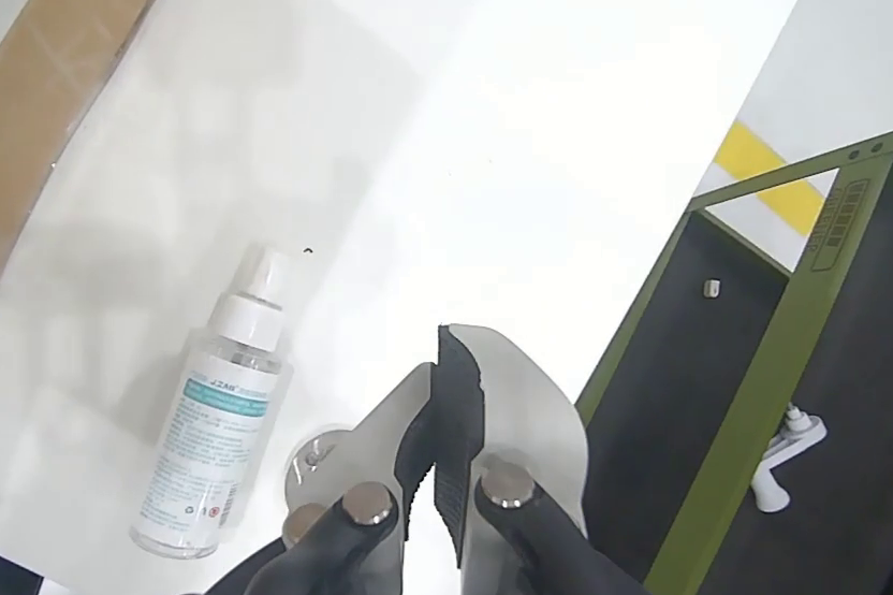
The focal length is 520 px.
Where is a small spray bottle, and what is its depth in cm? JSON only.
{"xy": [216, 420], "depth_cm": 22.1}
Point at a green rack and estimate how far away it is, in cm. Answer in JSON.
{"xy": [808, 293], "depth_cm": 51.3}
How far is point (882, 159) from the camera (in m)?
0.50
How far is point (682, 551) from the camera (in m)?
0.51
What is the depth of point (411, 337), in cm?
26.8
